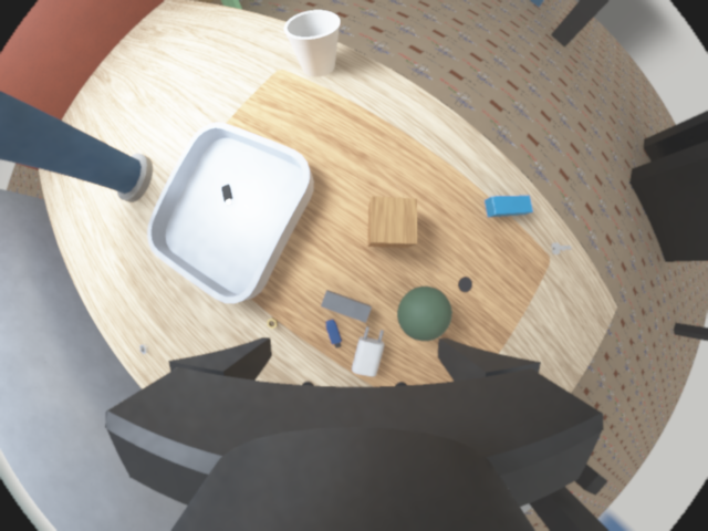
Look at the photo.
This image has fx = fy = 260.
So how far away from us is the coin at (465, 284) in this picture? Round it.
By my estimate, the coin at (465, 284) is 33 cm from the camera.
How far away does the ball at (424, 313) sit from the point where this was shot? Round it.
The ball at (424, 313) lies at roughly 26 cm from the camera.
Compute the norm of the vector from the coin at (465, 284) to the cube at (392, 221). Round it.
Taking depth into account, the coin at (465, 284) and the cube at (392, 221) are 14 cm apart.
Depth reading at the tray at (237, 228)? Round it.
The tray at (237, 228) lies at roughly 33 cm from the camera.
